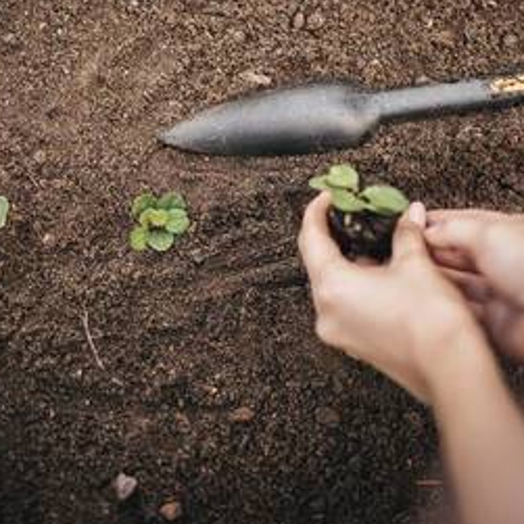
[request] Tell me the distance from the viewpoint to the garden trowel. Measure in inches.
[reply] 32.1 in
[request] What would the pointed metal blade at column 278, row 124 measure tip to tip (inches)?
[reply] 5.6 in
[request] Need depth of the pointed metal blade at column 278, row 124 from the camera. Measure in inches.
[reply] 32.0 in
